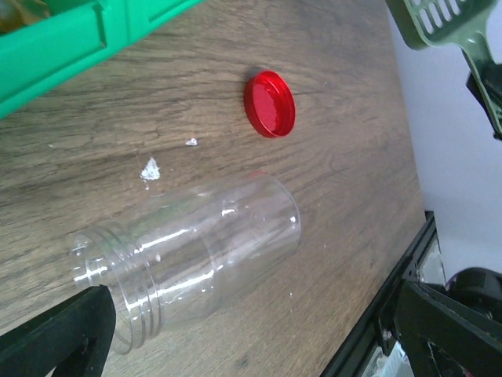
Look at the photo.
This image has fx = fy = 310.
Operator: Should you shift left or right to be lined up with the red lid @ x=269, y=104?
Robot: right
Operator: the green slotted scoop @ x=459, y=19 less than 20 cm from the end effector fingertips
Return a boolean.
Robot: false
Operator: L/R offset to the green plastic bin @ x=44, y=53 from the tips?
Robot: left by 9.2 cm
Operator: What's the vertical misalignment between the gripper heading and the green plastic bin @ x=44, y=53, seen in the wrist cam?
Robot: up by 7.0 cm
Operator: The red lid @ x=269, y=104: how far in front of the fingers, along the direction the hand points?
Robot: 24.4 cm
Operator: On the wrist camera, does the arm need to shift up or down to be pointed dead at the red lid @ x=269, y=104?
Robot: up
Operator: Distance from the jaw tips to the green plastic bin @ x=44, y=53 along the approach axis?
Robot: 7.4 cm
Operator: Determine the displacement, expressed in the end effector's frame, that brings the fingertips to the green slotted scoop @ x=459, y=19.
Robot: right by 16.4 cm, up by 9.4 cm, forward by 20.8 cm
